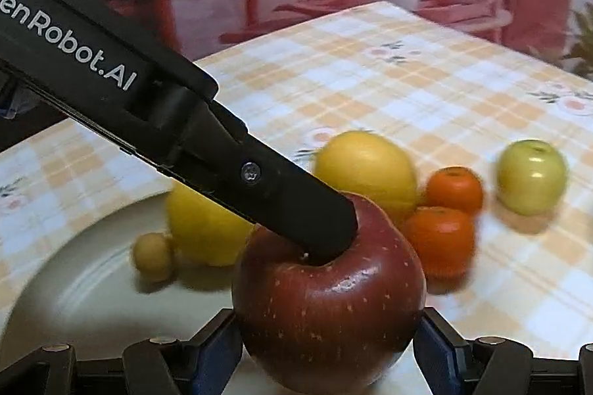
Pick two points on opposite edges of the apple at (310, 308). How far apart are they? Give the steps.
True size ≈ 5.1 cm
Edge pixels: (242, 336), (420, 263)
Size in the image = √((420 − 242)² + (336 − 263)²) = 192 px
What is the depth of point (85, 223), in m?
0.317
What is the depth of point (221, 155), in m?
0.111
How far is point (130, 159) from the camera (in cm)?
37.7
